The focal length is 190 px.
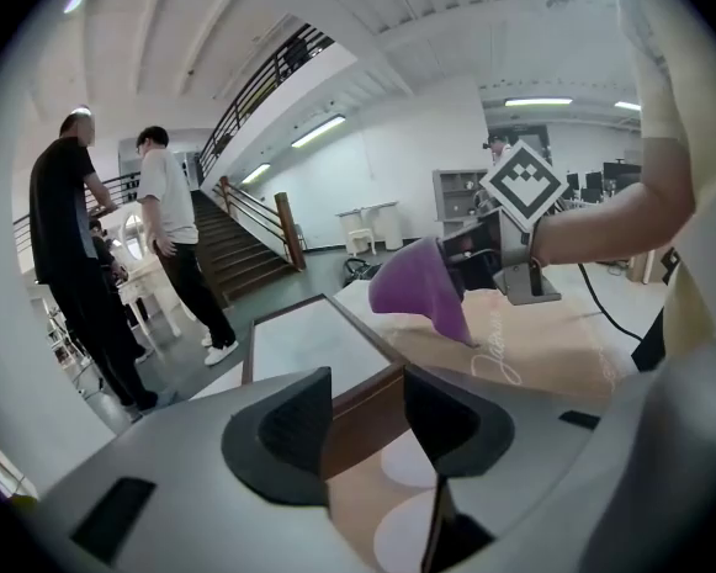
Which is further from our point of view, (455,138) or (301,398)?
(455,138)

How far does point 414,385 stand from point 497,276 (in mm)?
171

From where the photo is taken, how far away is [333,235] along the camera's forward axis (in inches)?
153.56

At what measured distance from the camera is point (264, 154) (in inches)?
129.25

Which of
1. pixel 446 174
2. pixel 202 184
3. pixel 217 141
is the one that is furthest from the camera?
pixel 202 184

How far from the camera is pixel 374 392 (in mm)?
115

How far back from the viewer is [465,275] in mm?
217

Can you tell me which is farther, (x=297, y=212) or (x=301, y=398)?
(x=297, y=212)

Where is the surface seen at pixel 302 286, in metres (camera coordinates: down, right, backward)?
(0.003, -0.661, -2.187)

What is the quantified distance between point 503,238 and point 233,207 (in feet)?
15.682

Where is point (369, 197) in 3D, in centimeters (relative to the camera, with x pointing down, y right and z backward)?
(-159.8, 19.0, -313.6)

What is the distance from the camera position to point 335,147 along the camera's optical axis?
2.977 m

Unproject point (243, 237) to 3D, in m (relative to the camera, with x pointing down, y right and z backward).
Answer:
(-0.904, -2.163, -3.156)

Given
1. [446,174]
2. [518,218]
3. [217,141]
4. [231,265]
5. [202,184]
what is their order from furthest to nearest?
[202,184] > [217,141] > [231,265] > [446,174] > [518,218]

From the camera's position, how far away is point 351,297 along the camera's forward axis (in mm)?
483

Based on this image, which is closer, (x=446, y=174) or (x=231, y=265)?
(x=446, y=174)

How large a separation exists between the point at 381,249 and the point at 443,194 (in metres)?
1.457

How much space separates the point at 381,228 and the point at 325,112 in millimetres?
2249

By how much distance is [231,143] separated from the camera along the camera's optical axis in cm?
265.4

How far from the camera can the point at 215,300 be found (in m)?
1.106

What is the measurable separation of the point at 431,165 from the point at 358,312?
2949 millimetres

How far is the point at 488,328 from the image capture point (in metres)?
0.259

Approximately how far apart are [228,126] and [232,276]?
3.220 metres
